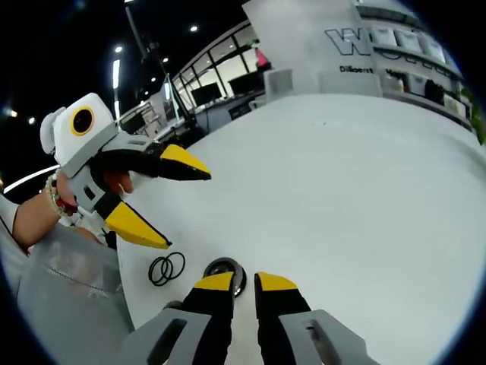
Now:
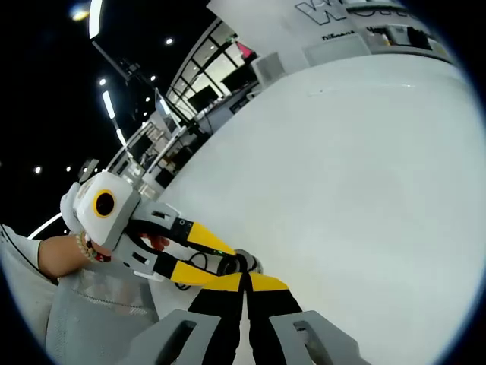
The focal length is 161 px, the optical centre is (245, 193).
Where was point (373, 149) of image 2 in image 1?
[361, 191]
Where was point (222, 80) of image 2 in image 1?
[229, 81]
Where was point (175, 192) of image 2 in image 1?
[159, 181]
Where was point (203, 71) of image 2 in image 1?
[215, 67]
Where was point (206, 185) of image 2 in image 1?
[194, 184]
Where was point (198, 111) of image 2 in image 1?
[198, 104]
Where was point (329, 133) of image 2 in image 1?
[325, 166]
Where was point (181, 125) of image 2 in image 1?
[179, 115]
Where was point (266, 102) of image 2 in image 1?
[269, 116]
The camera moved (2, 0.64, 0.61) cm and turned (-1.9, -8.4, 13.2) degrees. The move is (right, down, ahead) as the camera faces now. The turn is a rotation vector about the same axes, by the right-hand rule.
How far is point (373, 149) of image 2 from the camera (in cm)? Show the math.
Same point in image 1: (361, 191)
Lens distortion: too large to triangulate
Estimated depth ≈ 13.9 cm
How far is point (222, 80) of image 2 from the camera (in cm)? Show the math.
Same point in image 1: (229, 81)
Lens distortion: too large to triangulate
Estimated depth ≈ 296.2 cm
